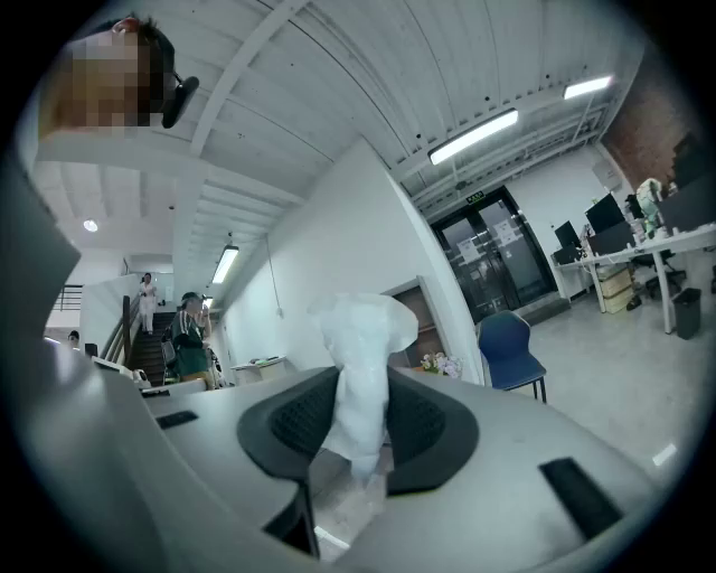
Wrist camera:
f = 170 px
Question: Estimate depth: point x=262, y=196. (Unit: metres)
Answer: Approx. 1.757 m.

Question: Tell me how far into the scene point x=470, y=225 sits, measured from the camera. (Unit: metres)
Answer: Approx. 3.034 m.

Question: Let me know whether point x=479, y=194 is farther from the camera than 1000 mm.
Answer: Yes.

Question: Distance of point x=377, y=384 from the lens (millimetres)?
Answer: Approx. 90 mm.

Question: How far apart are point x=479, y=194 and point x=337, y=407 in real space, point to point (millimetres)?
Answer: Approx. 3394 mm.

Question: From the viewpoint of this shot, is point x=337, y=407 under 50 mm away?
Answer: No.

